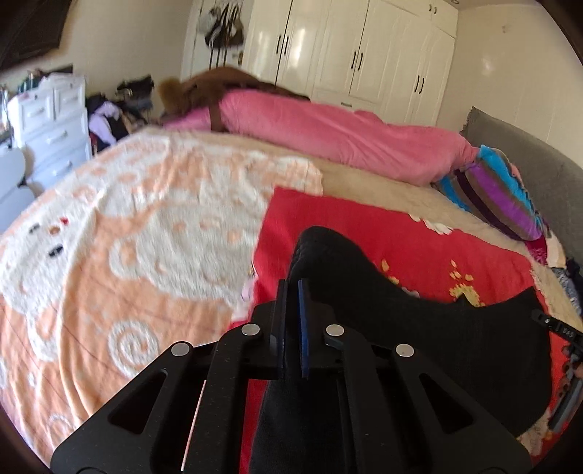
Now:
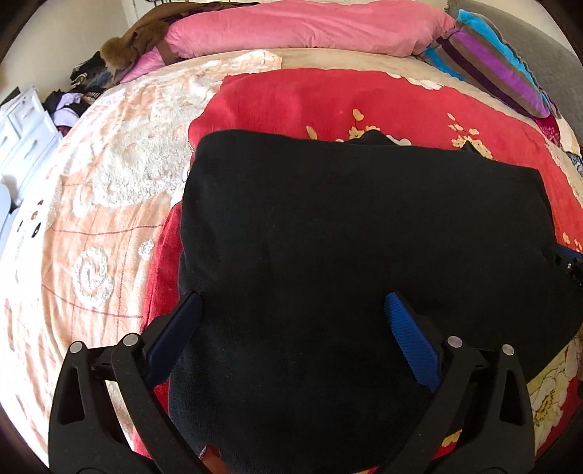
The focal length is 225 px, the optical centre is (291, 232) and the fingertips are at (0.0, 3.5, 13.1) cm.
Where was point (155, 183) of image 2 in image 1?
[213, 287]
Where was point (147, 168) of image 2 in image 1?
[202, 266]
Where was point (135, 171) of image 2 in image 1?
[188, 261]
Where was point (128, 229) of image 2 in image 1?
[184, 323]
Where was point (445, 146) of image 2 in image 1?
[444, 298]
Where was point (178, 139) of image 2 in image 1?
[233, 246]
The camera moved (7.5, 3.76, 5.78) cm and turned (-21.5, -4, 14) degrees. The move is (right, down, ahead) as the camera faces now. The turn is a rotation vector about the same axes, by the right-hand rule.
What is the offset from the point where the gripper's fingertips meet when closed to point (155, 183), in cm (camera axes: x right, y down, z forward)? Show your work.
Same point in image 1: (213, 287)
Lens distortion: too large to triangulate
Depth ≈ 20.0 cm
Right of the camera ≈ -14.1 cm
Down from the camera ≈ -5.1 cm
Offset = (right, down, depth) - fingertips = (-14.1, -5.1, 20.0) - (0.0, 3.5, 13.1) = (-14.1, -8.6, 6.9) cm
Between the fingers? no
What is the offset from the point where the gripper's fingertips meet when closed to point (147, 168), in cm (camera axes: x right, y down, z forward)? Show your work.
Same point in image 1: (202, 266)
Lens distortion: too large to triangulate
Depth ≈ 21.3 cm
Right of the camera ≈ -16.6 cm
Down from the camera ≈ -7.3 cm
Offset = (right, down, depth) - fingertips = (-16.6, -7.3, 21.3) - (0.0, 3.5, 13.1) = (-16.6, -10.8, 8.2) cm
Between the fingers? no
